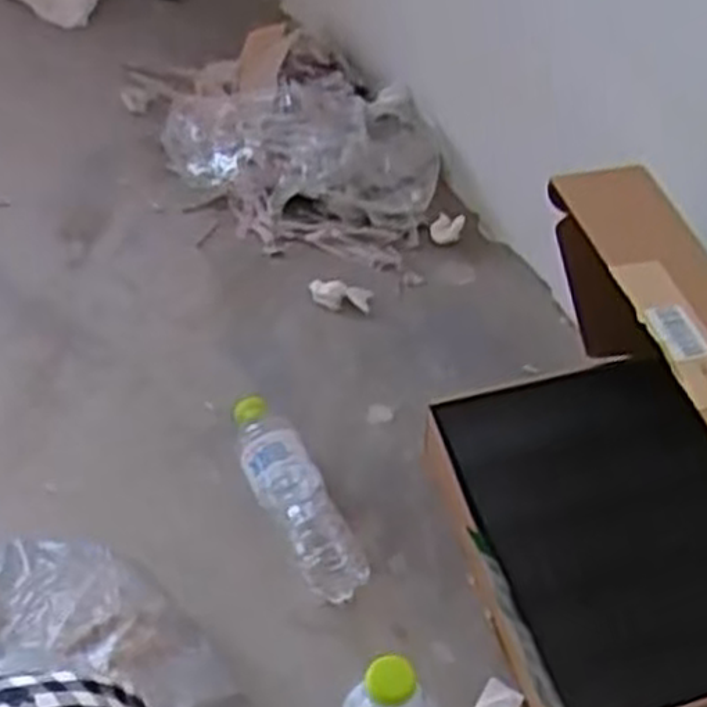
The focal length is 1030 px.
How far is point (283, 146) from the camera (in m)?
1.216
